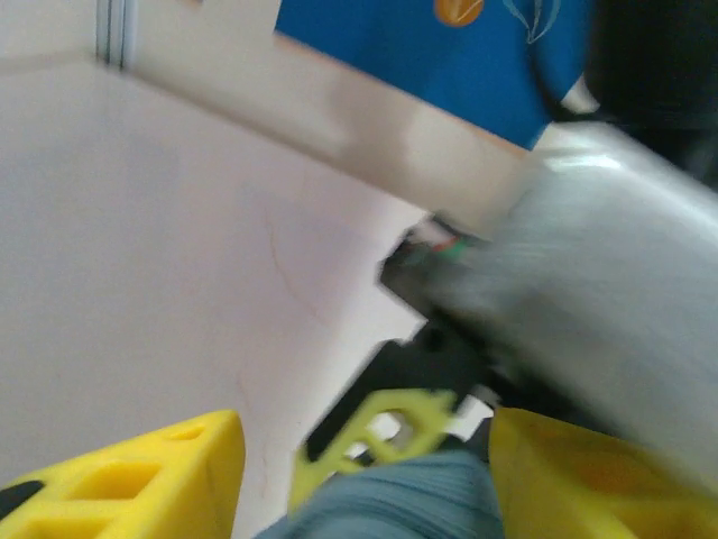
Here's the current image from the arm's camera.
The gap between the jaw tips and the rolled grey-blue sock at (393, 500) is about 14 mm.
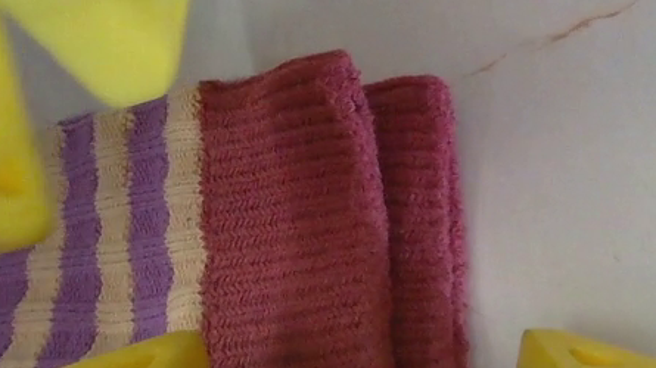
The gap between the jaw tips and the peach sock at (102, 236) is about 69 mm.
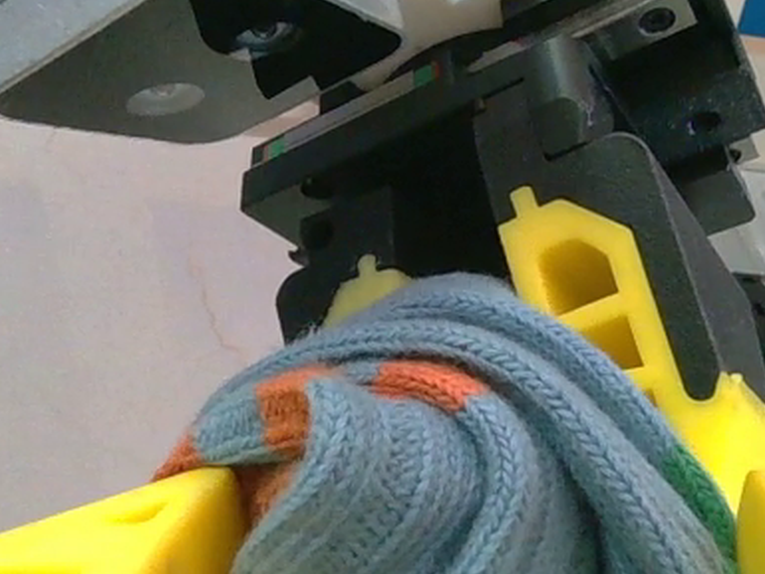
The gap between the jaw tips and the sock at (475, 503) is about 17 mm.
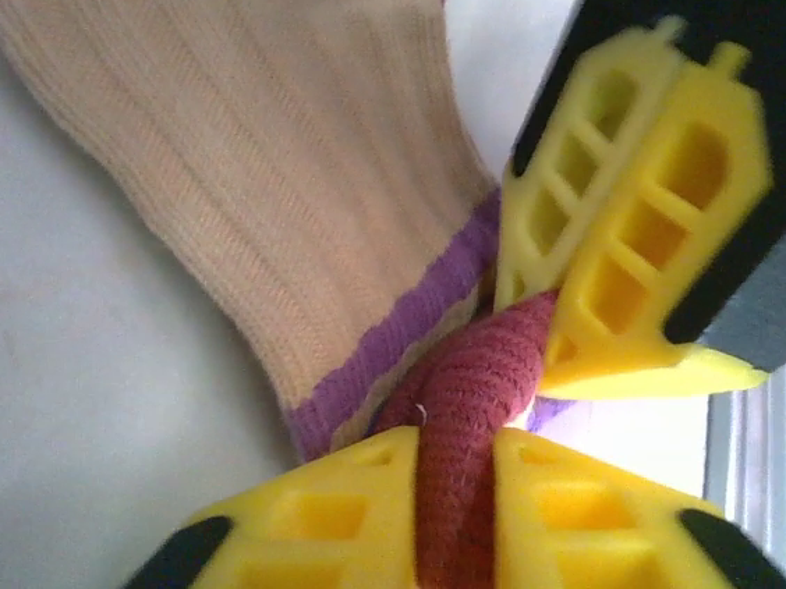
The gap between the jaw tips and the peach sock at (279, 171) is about 62 mm.
